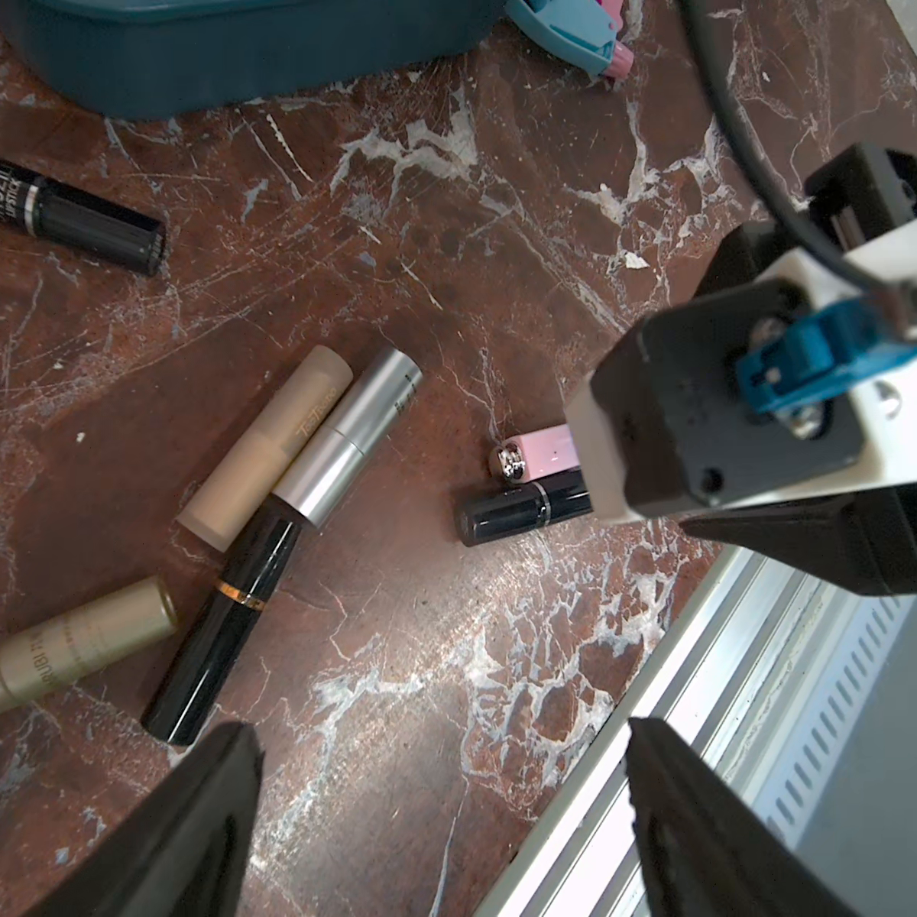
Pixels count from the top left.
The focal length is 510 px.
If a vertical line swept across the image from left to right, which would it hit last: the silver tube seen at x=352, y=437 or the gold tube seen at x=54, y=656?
the silver tube
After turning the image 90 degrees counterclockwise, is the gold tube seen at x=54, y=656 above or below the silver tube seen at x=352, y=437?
below
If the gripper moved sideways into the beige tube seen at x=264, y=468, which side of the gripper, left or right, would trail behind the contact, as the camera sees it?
right
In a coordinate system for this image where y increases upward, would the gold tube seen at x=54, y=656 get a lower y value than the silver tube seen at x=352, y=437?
yes
